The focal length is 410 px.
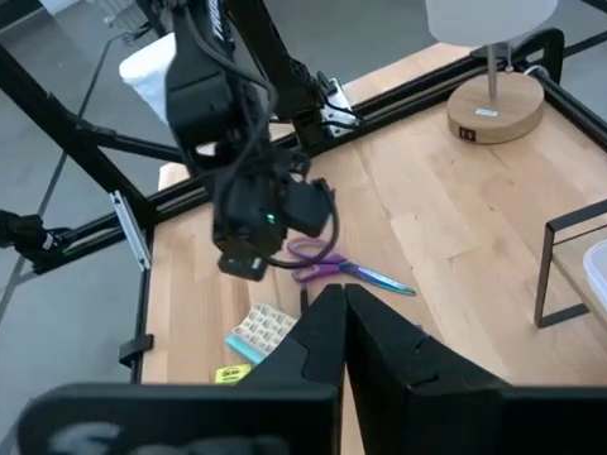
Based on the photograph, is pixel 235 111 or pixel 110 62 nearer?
pixel 235 111

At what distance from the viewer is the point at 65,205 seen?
8.624 feet

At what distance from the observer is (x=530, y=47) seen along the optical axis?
0.684 m

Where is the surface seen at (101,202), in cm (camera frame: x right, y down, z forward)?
(-123.1, -15.1, 247.9)

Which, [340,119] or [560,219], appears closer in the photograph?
[560,219]

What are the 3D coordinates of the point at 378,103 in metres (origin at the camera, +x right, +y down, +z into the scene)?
(0.140, -0.231, 0.761)

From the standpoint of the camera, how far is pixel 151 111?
2.944m

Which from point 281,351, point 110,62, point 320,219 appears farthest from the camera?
point 110,62

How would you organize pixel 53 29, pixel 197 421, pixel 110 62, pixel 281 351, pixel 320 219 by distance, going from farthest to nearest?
pixel 53 29 → pixel 110 62 → pixel 320 219 → pixel 281 351 → pixel 197 421

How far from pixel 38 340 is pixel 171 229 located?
5.370 feet

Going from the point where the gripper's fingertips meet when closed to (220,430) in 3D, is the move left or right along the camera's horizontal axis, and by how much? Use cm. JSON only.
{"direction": "left", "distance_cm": 1.7}

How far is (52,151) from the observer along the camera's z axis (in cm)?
321.4

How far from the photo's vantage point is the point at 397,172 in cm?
66.2

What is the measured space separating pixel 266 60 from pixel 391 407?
23.59 inches

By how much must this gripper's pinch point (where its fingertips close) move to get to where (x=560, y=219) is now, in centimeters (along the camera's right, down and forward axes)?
(19.5, -2.6, 21.5)

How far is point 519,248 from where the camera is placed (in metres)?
0.509

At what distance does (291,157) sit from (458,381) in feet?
1.567

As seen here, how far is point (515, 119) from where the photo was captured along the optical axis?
59.7cm

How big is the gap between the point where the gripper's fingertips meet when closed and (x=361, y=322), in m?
0.027

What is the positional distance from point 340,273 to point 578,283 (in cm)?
31.0

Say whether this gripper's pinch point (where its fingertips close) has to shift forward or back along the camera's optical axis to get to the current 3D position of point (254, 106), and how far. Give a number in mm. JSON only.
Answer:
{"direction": "forward", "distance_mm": 251}

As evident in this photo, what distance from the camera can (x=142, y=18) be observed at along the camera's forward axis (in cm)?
236.8

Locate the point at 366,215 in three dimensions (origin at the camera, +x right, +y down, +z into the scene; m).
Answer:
(0.096, -0.018, 0.632)

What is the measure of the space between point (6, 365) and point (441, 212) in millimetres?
2183

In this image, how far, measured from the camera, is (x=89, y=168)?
68.4 centimetres

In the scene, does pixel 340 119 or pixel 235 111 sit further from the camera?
pixel 340 119

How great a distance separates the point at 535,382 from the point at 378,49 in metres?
2.461
